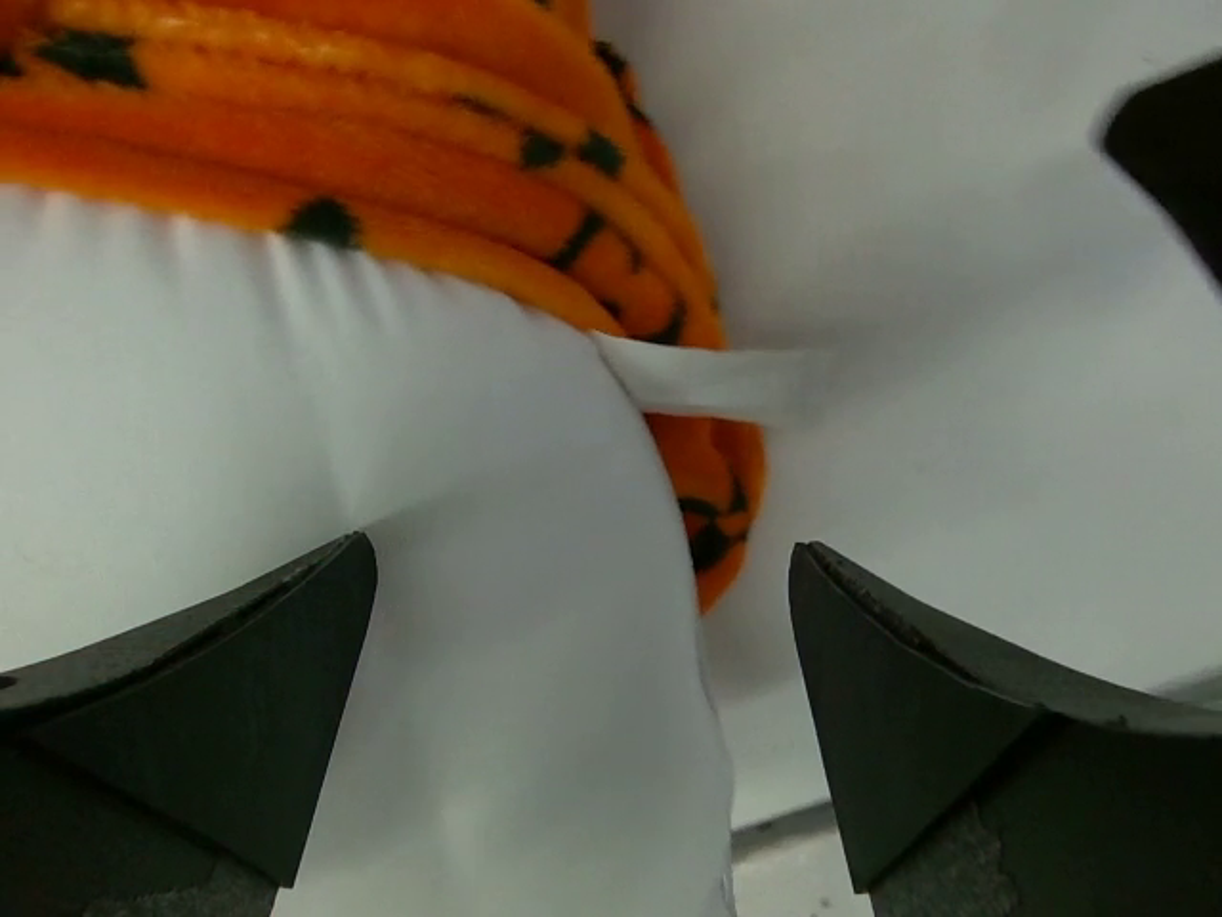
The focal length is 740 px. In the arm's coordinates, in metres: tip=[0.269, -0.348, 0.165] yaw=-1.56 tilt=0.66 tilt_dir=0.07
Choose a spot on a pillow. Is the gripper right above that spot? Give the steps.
Pillow: pixel (487, 612)
Going straight down, the gripper lands at: (585, 526)
Gap right in the picture ≈ -0.020 m
Gap up in the picture ≈ -0.017 m
Picture right, in the arm's axes = (cos(yaw), sin(yaw)) = (cos(-1.56), sin(-1.56)) = (0.011, -1.000)
Picture up, in the arm's axes = (-sin(yaw), cos(yaw)) = (1.000, 0.011)
Move = gap right * picture right + gap up * picture up = -0.020 * (0.011, -1.000) + (-0.017) * (1.000, 0.011) = (-0.017, 0.020) m
Target = tip + move = (0.269, -0.348) + (-0.017, 0.020) = (0.252, -0.328) m
Distance to move = sqrt((-0.017)^2 + 0.020^2) = 0.026 m
Lined up (within 0.02 m)? 0.026 >= 0.02, so no
